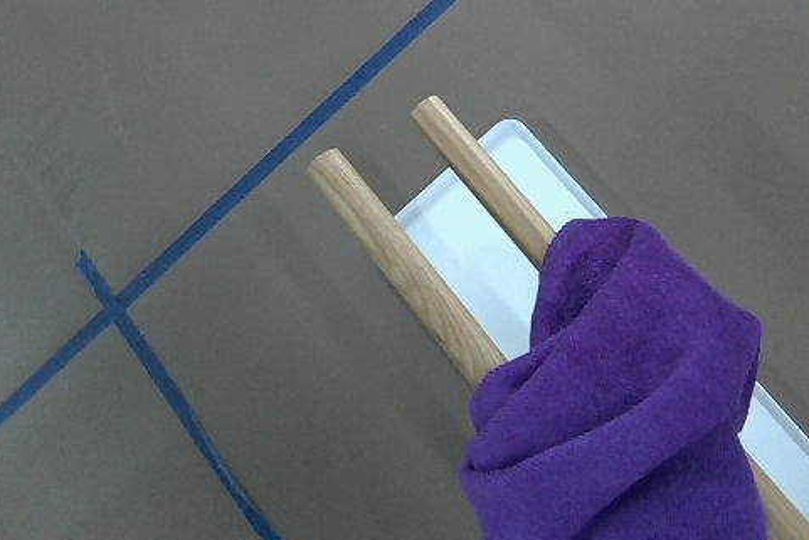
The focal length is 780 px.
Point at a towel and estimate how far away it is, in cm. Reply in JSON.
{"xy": [606, 466], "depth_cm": 21.7}
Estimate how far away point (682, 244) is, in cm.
38.9
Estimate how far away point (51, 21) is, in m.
0.492
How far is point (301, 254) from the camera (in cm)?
43.3
